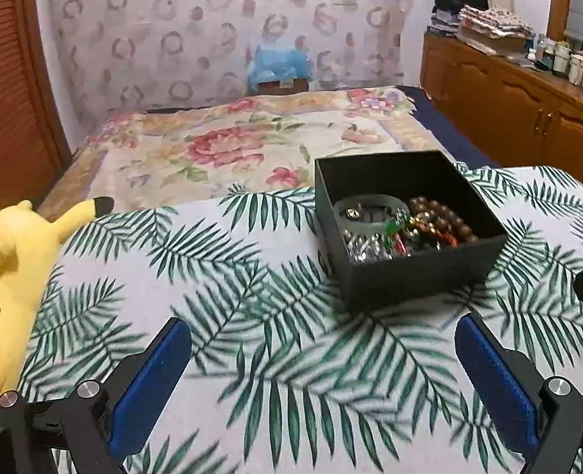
farther of the surface at (54, 154) and the surface at (290, 71): The surface at (290, 71)
black box (x, y): (410, 236)
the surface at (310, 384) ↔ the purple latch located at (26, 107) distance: Not in frame
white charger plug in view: No
the floral bedspread located at (244, 145) z-depth: 104.9 centimeters
pixel of the wooden cabinet: (539, 124)
